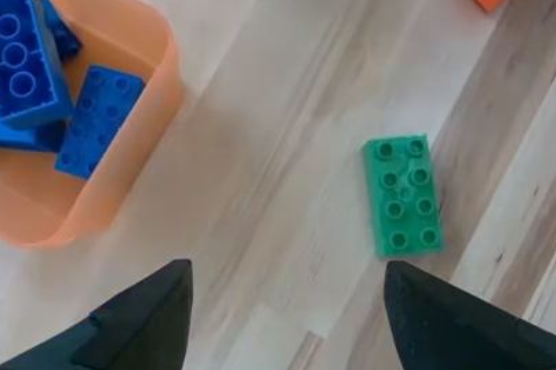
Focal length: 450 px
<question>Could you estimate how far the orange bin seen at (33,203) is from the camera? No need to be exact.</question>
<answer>11 inches</answer>
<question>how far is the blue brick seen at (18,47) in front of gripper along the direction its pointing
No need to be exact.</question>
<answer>6 inches</answer>
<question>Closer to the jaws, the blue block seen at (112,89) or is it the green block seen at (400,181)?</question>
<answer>the green block</answer>
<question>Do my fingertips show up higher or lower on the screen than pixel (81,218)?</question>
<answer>lower</answer>
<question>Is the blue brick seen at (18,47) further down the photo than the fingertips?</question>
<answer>no</answer>
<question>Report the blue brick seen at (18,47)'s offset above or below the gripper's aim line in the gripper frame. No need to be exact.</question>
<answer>up: 2 inches</answer>
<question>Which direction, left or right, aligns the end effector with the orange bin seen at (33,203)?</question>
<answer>left</answer>
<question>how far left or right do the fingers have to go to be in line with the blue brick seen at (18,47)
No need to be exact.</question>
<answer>left: 5 inches</answer>
